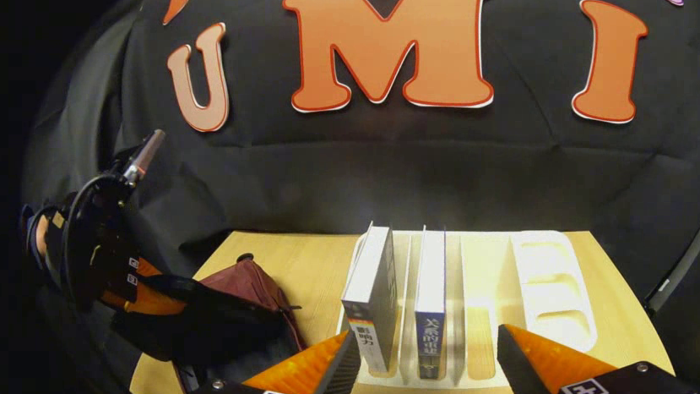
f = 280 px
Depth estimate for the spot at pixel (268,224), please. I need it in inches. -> Around 30.2 inches.
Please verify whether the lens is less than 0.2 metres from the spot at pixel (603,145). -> no
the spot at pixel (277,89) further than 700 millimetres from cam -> no
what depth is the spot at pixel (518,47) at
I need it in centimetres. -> It's roughly 30.9 centimetres from the lens.
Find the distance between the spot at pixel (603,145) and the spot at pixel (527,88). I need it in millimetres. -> Around 218 millimetres.
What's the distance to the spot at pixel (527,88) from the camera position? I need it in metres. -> Roughly 0.346 metres.
